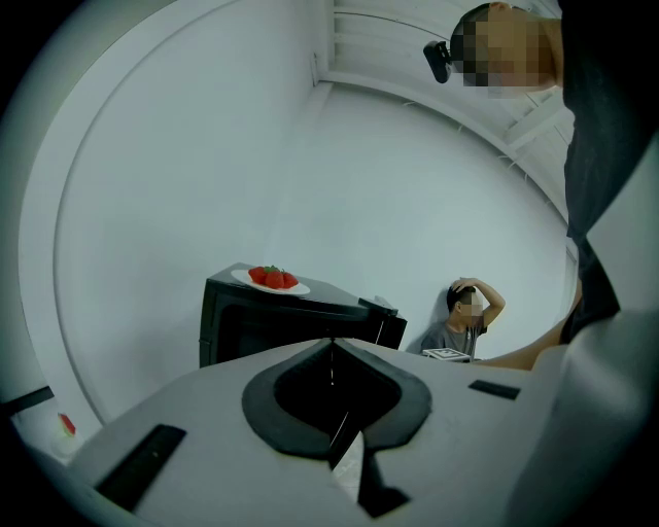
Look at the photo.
The surface at [241, 230] is it farther from camera than the surface at [448, 201]?
=> Nope
Need depth of the surface at [308, 198] from the camera. I need it in cm. Digits only.
=> 98.5
The surface at [420, 240] — depth? I need it in cm. Digits only.
=> 99.6
Find the real distance, not the image one, between the surface at [308, 198] and the surface at [383, 167]. I need it in cm. Digits only.
=> 59.4
the surface at [377, 136] further than 200 cm from cam
=> Nope
Please give distance of the surface at [448, 201] from the surface at [263, 195]. I need it in cm. Digits only.
=> 137.4
Depth estimate for the surface at [383, 167], please. I need it in cm. Digits only.
=> 99.3
